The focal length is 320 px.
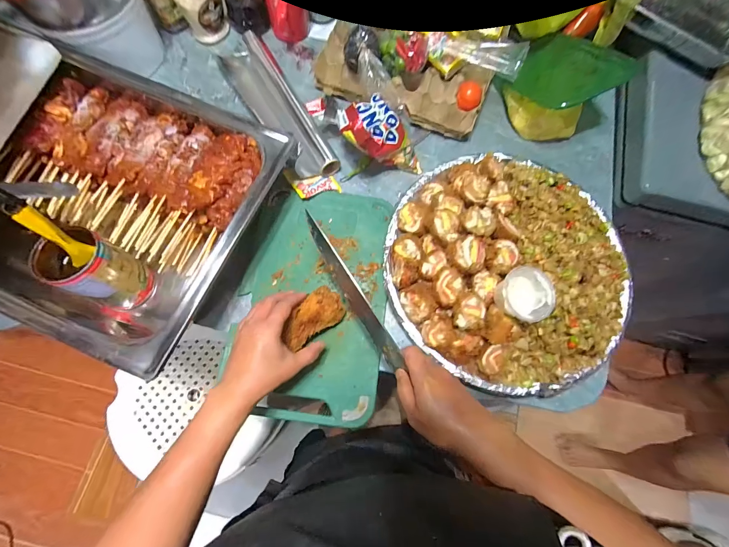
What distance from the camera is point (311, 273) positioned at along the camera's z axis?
48.3cm

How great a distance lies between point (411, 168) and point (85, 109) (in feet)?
1.62

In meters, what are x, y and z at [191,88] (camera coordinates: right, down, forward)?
(-0.314, -0.335, 0.577)

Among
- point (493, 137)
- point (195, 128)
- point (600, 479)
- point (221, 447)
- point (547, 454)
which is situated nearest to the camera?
point (221, 447)

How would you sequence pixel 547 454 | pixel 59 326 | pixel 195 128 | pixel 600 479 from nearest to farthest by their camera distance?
pixel 59 326
pixel 195 128
pixel 600 479
pixel 547 454

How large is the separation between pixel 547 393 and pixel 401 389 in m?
0.23

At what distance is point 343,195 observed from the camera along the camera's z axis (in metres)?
0.52

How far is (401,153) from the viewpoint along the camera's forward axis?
51.3 cm

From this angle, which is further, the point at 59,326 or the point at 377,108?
the point at 377,108

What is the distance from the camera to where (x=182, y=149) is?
44.6 cm

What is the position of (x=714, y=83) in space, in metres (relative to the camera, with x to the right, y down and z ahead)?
(0.575, -0.312, 0.523)

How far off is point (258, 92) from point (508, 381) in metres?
0.63

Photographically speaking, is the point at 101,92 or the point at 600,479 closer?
the point at 101,92

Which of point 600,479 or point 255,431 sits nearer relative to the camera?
point 255,431

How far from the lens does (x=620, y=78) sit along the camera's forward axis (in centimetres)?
48.0

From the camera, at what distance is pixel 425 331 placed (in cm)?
43.0

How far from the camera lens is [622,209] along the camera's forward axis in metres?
0.53

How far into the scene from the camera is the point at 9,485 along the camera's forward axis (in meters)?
1.07

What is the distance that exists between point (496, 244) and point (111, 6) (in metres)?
0.68

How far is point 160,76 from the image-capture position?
1.916 ft

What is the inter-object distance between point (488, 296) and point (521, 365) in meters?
0.10

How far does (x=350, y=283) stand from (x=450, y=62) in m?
0.42

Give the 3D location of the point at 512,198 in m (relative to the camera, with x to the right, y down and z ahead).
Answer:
(0.228, -0.115, 0.490)
